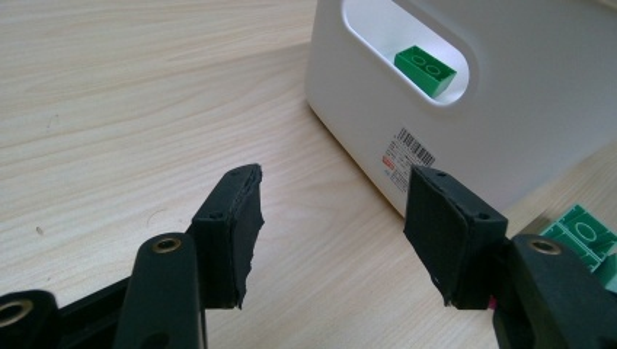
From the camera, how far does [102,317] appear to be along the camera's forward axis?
62mm

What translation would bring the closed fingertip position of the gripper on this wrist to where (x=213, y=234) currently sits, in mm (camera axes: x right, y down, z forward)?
(-32, 7, -40)

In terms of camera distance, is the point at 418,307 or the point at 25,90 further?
the point at 25,90

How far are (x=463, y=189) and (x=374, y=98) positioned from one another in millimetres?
100

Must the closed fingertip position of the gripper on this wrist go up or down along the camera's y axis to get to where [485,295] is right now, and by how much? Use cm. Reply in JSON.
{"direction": "down", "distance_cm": 2.4}

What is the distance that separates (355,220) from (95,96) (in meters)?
0.204

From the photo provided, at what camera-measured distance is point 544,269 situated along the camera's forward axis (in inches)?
2.38

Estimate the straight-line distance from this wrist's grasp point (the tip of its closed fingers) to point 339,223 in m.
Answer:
0.090

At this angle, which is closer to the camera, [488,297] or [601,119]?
[488,297]

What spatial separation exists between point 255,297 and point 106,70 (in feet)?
0.689

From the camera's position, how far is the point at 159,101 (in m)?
0.234

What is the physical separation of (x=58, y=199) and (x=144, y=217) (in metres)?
0.048

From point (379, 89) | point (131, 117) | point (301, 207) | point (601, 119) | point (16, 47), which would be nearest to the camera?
point (601, 119)

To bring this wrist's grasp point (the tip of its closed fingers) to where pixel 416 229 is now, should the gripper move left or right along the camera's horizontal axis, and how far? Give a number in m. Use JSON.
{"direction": "right", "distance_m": 0.024}

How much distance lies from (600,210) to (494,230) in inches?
10.26

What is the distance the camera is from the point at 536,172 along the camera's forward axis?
0.131 meters

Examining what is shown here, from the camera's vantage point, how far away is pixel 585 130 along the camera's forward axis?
110 millimetres

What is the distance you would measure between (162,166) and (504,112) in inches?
7.36

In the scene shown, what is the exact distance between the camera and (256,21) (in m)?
0.327

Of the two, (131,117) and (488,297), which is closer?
(488,297)

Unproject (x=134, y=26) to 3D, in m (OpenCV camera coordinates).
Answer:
(-0.156, -0.133, 0.284)

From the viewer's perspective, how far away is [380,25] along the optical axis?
0.269m

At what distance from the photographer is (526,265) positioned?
6.2 centimetres

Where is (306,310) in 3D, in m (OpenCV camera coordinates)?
(0.000, 0.071, 0.163)

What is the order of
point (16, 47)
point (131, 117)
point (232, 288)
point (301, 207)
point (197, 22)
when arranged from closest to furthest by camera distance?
point (232, 288), point (301, 207), point (131, 117), point (16, 47), point (197, 22)

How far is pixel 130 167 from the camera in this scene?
0.195 meters

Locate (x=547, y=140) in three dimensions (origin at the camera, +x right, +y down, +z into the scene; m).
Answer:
(0.090, -0.013, 0.117)
